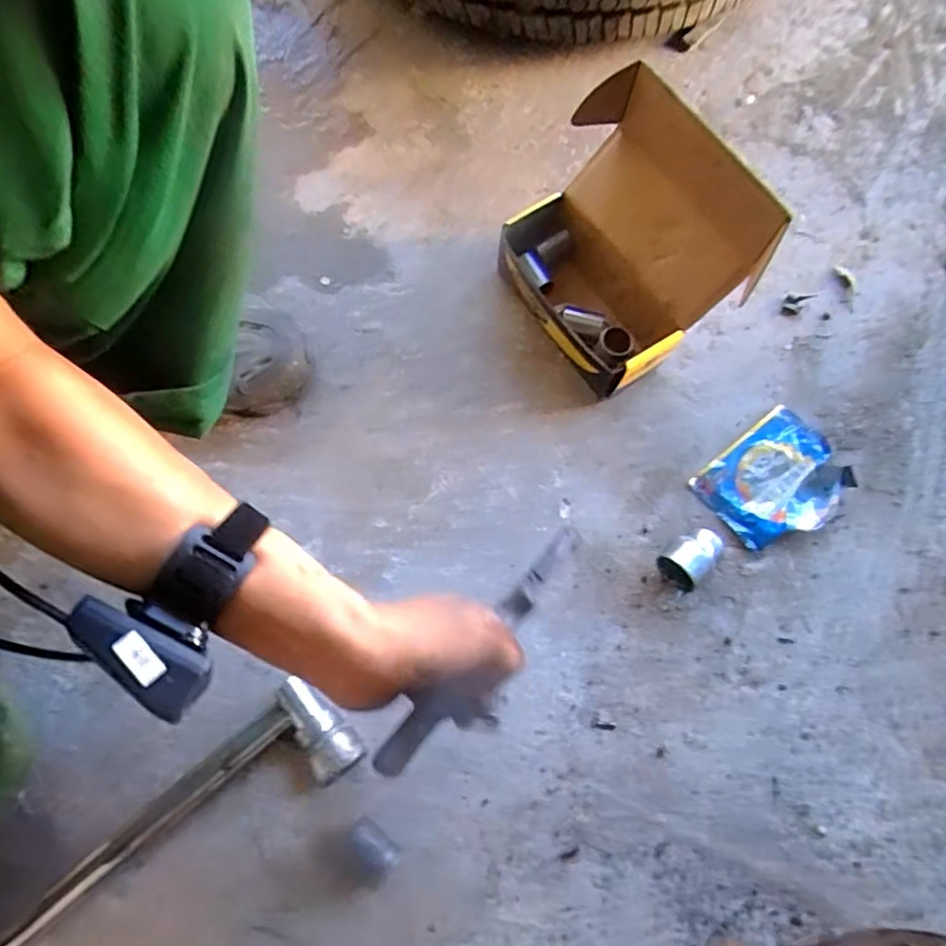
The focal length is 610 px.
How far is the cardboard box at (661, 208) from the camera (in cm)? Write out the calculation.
Endpoints: (537, 321), (725, 142)
True size ~ 21.9 cm
Size in pixels = sqrt((725 - 537)**2 + (321 - 142)**2) = 260 px
Distance = focal length * true size / size in pixels = 610 * 21.9 / 260 = 51.4 cm
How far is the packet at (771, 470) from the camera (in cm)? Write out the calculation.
Endpoints: (727, 528), (827, 441)
True size ~ 11.9 cm
Size in pixels = sqrt((827 - 727)**2 + (528 - 441)**2) = 133 px
Distance = focal length * true size / size in pixels = 610 * 11.9 / 133 = 54.6 cm
